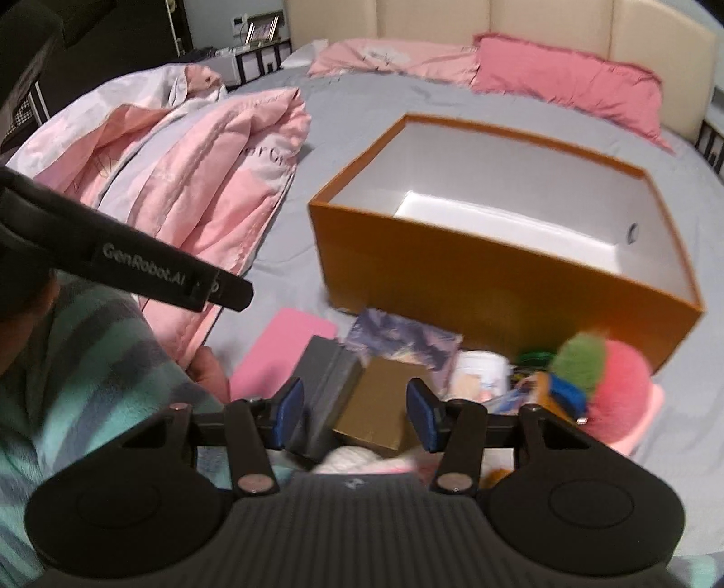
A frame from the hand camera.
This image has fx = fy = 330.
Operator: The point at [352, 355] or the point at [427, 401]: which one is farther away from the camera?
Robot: the point at [352, 355]
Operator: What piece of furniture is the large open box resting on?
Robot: The large open box is resting on a bed with a grey sheet.
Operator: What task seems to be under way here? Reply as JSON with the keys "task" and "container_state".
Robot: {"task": "sorting or packing small items into an open box", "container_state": "empty"}
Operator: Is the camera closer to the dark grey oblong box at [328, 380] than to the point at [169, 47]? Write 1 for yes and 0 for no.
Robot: 1
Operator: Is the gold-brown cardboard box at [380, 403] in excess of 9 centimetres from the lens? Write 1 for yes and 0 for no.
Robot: 1
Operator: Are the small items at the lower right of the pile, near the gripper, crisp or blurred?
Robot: Somewhat blurred
